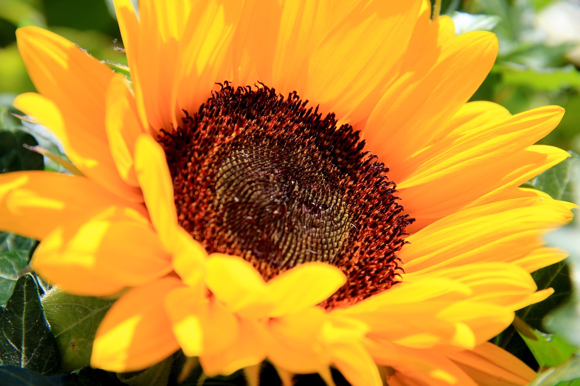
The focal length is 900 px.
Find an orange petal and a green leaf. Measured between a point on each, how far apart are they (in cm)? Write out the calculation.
Orange petal: at (72, 103), depth ~ 22.8 cm
Green leaf: at (74, 324), depth ~ 23.5 cm
Gap in the image plane ~ 5.7 cm
Depth gap = 23.5 - 22.8 = 0.7 cm
Distance = sqrt(gap in the image plane**2 + depth gap**2) = sqrt(5.7**2 + 0.7**2) = 5.7 cm
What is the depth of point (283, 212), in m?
0.269
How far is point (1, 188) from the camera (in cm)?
21.1
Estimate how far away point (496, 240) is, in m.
0.255
